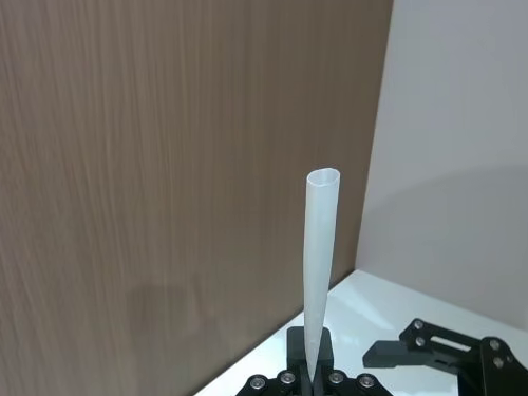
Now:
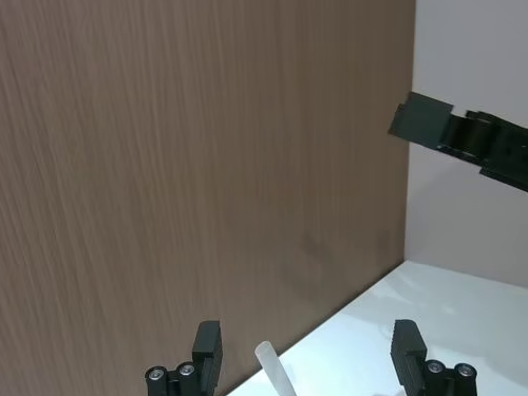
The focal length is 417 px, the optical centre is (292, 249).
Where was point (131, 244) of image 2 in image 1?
[75, 282]
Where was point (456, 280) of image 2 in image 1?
[401, 295]
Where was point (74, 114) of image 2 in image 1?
[15, 155]
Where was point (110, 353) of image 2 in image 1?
[48, 389]
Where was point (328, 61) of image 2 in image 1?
[296, 84]
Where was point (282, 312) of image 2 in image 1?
[230, 329]
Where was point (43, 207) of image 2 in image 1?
out of view
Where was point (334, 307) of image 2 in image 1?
[282, 320]
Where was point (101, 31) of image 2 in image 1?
[50, 64]
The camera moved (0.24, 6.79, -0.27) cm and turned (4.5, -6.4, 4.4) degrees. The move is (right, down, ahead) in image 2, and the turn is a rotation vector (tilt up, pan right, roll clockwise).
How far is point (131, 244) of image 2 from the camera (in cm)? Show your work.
Match in image 1: (75, 282)
Lens distortion: small
Corrected for the turn = (75, 282) rotated by (-4.5, 6.4, -4.4) degrees = (133, 327)
Shift in y = 327 - 244 = 83 px
Pixels from centre = 327 - 249 = 78 px
Depth = (focal length * move down - pixels from centre * move ahead) / shift = (417 * 6.79 - 78 * (-0.27)) / 83 = (2831.43 - (-21.06)) / 83 = 2852.49 / 83 = 34.4 cm
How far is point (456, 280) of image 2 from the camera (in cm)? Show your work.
Match in image 1: (401, 295)
Lens distortion: small
Corrected for the turn = (401, 295) rotated by (-4.5, 6.4, -4.4) degrees = (459, 320)
Shift in y = 320 - 280 = 40 px
Pixels from centre = 320 - 249 = 71 px
Depth = (focal length * move down - pixels from centre * move ahead) / shift = (417 * 6.79 - 71 * (-0.27)) / 40 = (2831.43 - (-19.17)) / 40 = 2850.6 / 40 = 71.3 cm
